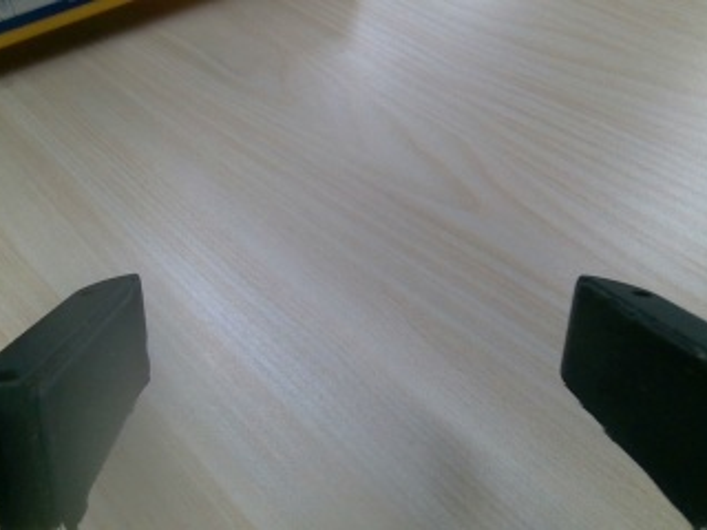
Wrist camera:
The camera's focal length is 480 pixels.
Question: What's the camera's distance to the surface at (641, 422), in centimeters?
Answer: 8.2

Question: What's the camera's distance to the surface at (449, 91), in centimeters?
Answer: 22.5

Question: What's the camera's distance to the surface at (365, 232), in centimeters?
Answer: 17.8

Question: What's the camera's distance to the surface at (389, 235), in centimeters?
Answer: 17.9

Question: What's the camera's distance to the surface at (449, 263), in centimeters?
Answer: 17.4

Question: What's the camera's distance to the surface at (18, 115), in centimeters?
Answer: 20.0

